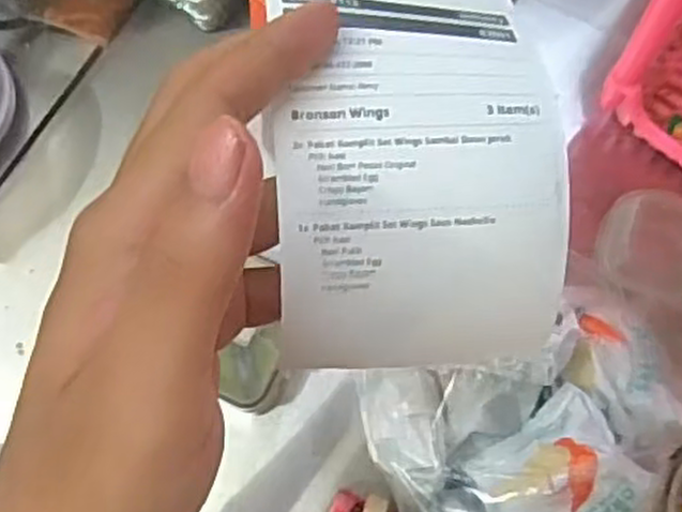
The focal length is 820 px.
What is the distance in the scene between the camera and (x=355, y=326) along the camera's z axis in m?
0.22

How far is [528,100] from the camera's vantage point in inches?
8.82

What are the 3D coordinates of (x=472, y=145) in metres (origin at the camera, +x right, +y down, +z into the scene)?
(0.035, -0.029, 0.218)

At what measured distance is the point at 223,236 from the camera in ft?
0.50

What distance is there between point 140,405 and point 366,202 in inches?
3.35

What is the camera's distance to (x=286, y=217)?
0.687 feet

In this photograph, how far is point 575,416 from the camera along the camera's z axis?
47.3cm

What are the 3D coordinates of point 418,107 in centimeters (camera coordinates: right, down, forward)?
(2.0, -3.9, 21.8)

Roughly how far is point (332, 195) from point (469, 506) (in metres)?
0.36

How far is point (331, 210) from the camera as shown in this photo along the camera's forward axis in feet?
0.69

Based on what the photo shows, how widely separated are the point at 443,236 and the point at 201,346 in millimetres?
84

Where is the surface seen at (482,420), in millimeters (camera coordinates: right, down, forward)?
(87, 101, 499)

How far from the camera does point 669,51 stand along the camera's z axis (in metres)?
0.70

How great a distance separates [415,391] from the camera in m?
0.52

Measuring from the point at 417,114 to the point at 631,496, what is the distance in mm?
325

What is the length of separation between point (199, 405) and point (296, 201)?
6.8cm

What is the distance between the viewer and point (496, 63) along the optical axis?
228 mm

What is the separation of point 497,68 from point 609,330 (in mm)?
314
